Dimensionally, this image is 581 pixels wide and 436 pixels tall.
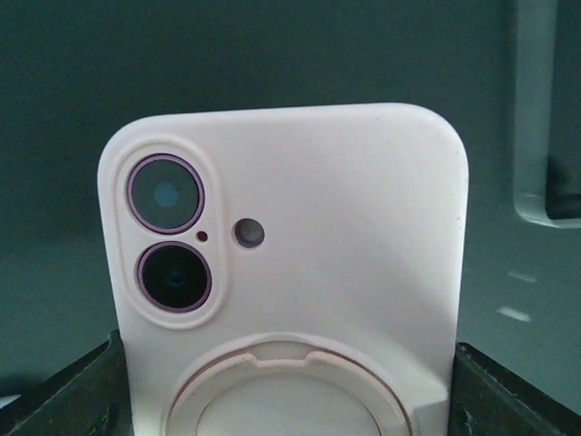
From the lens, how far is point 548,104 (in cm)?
16.9

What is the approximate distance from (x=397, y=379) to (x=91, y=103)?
0.429 ft

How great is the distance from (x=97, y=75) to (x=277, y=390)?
0.396ft

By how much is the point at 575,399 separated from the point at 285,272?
0.192 meters

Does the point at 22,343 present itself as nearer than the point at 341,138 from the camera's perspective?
No

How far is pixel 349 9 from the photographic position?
0.150m

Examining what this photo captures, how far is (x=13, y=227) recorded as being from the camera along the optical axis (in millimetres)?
135

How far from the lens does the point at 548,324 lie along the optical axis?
180mm

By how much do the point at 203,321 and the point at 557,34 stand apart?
18.3 cm

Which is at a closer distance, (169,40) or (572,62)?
(169,40)

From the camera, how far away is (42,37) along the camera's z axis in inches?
5.18

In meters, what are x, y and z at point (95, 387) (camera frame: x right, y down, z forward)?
(-0.038, 0.033, 0.074)

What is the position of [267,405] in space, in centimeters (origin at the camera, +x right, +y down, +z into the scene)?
(-0.5, 4.0, 8.3)

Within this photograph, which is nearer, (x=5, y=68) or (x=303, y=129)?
(x=303, y=129)

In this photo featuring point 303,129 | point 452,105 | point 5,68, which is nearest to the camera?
point 303,129

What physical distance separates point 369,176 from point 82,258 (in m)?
0.114

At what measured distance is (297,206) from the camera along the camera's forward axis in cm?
7.7

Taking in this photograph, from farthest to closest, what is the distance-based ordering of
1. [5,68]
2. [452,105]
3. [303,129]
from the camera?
[452,105] > [5,68] > [303,129]

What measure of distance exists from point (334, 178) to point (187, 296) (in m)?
0.038

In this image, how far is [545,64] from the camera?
167mm

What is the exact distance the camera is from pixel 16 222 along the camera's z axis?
135 mm

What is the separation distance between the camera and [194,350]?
3.26 inches

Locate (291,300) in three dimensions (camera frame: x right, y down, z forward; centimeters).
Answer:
(0.0, 1.7, 8.0)
